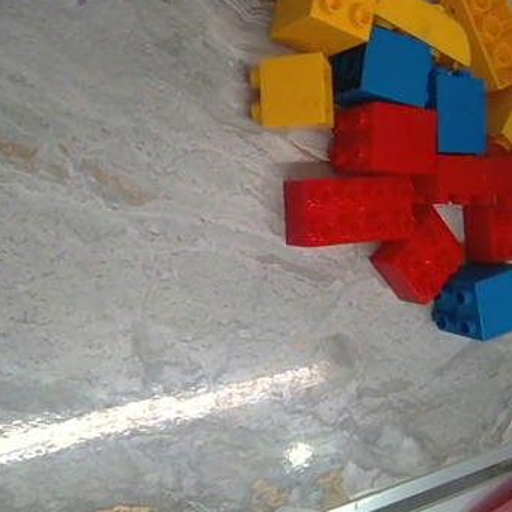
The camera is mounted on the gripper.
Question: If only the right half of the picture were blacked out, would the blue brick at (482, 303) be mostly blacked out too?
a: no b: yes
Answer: b: yes

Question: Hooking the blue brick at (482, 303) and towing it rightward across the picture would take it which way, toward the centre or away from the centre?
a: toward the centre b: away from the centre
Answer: b: away from the centre

